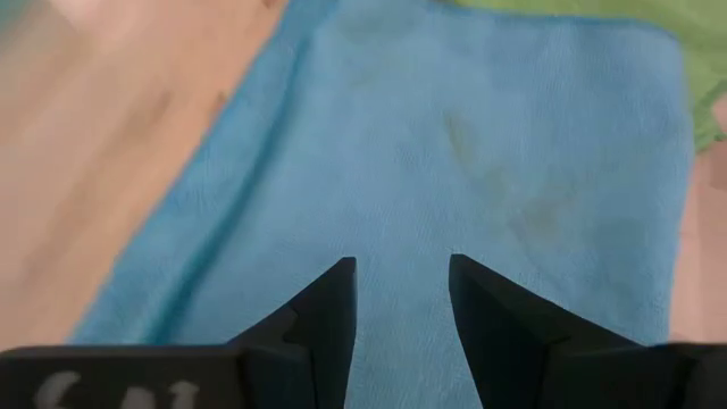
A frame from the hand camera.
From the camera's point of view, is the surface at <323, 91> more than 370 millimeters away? No
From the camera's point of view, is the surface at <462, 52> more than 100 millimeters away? Yes
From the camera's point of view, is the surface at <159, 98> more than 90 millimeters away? Yes
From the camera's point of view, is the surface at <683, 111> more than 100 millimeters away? Yes
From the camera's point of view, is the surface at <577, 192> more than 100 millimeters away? Yes
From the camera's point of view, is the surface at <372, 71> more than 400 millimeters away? No
